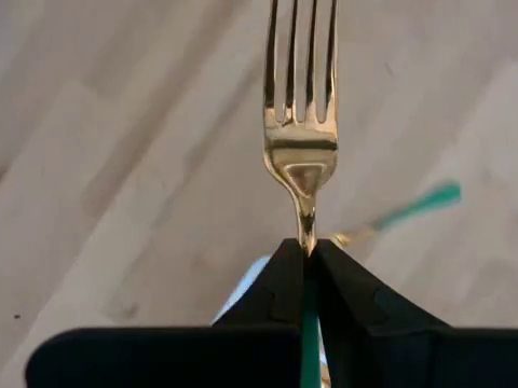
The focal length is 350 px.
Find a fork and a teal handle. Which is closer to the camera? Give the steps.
Fork: at (299, 155), depth ~ 10.9 cm
Teal handle: at (444, 197), depth ~ 34.4 cm
Compare the depths: 10.9 < 34.4
Closer to the camera: fork
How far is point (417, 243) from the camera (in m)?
0.35
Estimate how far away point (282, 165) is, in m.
0.11
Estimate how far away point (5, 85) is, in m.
0.31
